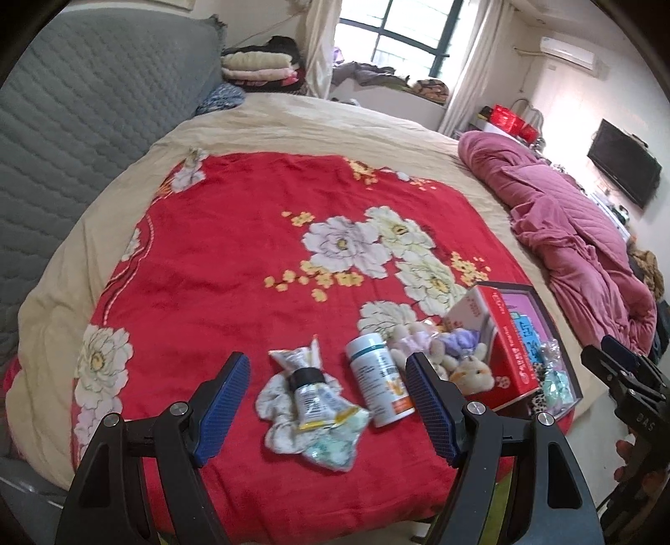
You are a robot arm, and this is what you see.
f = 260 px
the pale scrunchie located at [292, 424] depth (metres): 0.22
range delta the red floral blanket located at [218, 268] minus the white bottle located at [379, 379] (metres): 0.09
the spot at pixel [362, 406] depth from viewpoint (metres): 0.28
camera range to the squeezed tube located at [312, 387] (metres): 0.24
